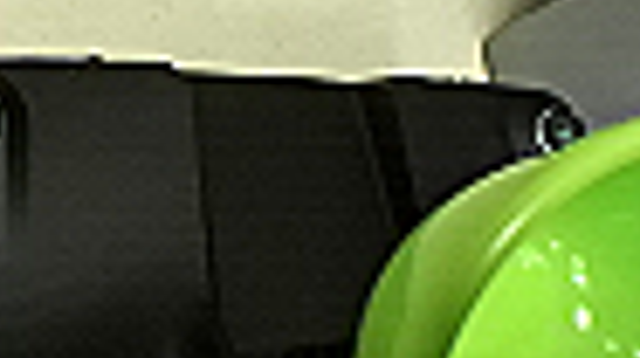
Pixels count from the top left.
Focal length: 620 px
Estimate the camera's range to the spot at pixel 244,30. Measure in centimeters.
85.1
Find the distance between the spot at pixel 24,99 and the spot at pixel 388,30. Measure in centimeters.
64.7
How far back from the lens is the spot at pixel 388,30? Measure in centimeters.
96.4
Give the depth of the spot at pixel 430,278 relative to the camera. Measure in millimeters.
141
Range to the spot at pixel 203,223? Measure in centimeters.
45.5
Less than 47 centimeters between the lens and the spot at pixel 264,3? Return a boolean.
False
